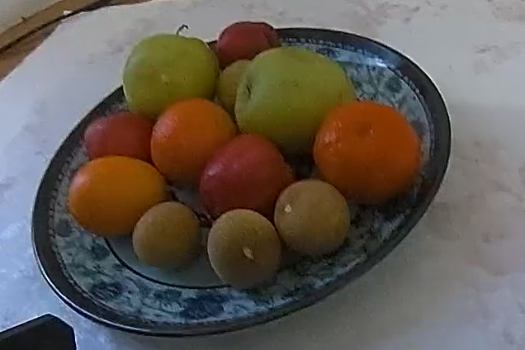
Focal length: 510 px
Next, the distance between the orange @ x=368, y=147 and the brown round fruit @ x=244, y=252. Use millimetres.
Around 51 mm

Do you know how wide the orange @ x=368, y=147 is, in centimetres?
Around 3.6 cm

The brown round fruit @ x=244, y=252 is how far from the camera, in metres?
Around 0.155 m

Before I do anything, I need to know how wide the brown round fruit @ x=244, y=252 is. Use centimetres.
Around 2.3 cm

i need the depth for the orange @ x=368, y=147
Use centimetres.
Around 15.9 cm

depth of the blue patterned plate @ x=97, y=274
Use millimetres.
Around 183 mm

